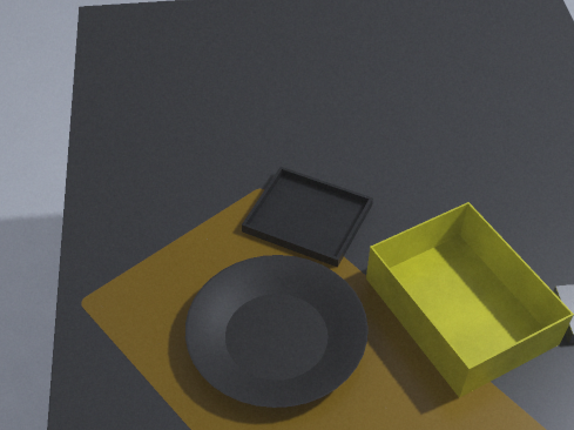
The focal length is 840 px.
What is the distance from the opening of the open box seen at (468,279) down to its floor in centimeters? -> 6.0
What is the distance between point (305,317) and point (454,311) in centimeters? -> 17.9
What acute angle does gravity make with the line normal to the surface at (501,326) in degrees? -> 0
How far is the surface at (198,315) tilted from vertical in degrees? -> 63
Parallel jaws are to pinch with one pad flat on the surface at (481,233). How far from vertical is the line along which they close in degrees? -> 90
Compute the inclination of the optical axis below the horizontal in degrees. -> 48
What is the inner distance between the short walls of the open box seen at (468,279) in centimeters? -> 18.8
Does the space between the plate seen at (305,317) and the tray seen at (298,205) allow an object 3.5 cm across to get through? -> Nope.
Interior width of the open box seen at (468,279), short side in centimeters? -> 13.9
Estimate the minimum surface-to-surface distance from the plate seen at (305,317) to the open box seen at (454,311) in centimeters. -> 3.3
